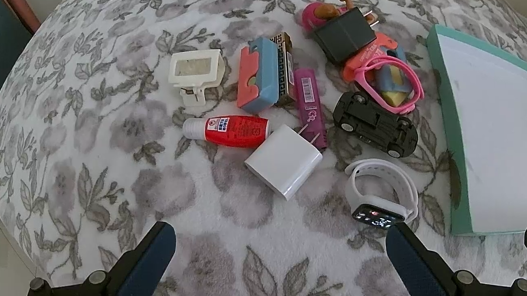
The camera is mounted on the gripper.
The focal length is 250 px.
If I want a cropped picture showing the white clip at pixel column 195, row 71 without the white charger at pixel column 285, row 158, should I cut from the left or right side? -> Right.
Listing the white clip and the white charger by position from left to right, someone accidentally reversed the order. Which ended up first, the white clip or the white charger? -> The white charger.
